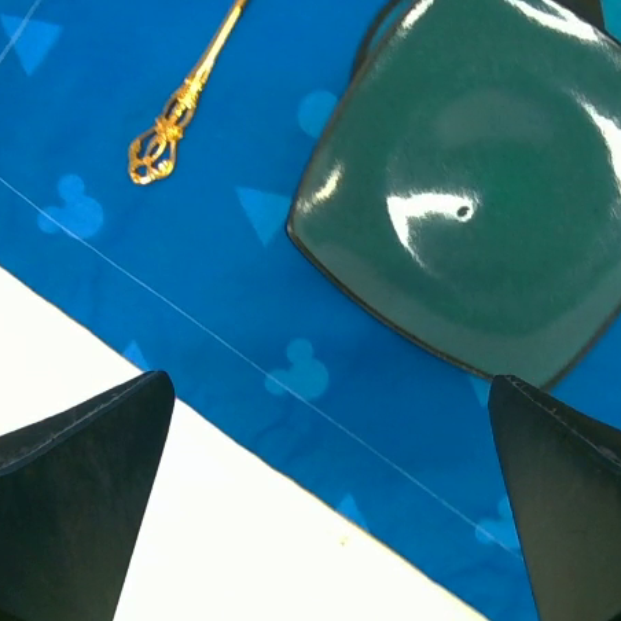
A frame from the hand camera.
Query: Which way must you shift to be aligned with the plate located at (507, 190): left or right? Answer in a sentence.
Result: From the hand's current position, the plate located at (507, 190) is to the right.
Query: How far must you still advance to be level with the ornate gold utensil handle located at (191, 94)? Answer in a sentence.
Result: Measured along the approach axis, the fingertips are short of the ornate gold utensil handle located at (191, 94) by 19.7 centimetres.
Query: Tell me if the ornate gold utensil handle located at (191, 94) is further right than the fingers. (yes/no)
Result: no
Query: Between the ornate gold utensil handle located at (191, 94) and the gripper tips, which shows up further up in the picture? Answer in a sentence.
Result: In the picture, the ornate gold utensil handle located at (191, 94) appears further up.
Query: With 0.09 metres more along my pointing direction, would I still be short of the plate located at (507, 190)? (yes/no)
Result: yes
